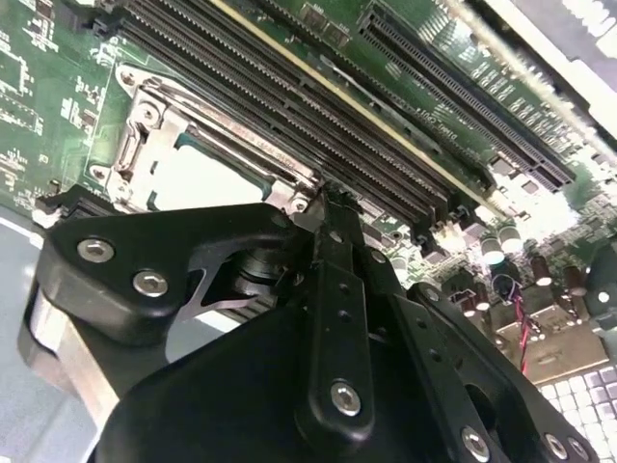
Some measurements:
[INFO] distant one of point [81, 364], point [228, 159]: point [228, 159]
[INFO] point [551, 167] distance from lens: 13 cm
[INFO] camera-to-point [161, 247] distance: 8 cm
[INFO] range to point [476, 147]: 14 cm
